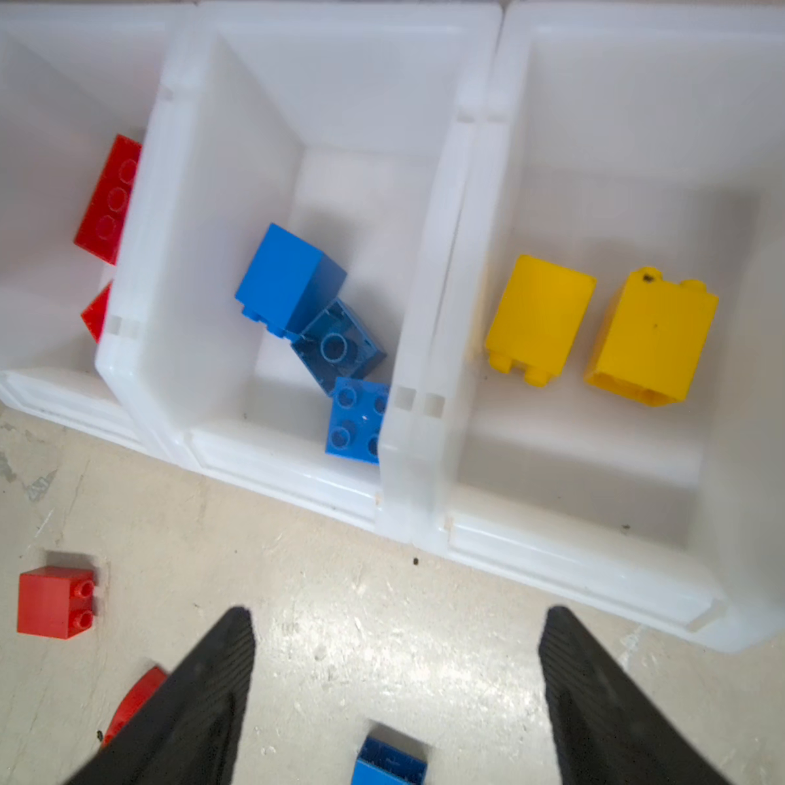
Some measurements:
### Which direction, left or right as seen by the camera, moves the small blue plastic brick located at [294, 279] horizontally farther from the yellow lego located at [546, 296]?
left

### Pushing the yellow lego located at [546, 296] in a straight line until it touches the blue lego located at [359, 401]: which way does the yellow lego located at [546, 296] travel in the camera's view, right or left?
left

### Suppose the picture is drawn on a screen starting at its bottom row. Which shows up first, the blue lego located at [359, 401] or the small blue plastic brick located at [294, 279]?
the blue lego

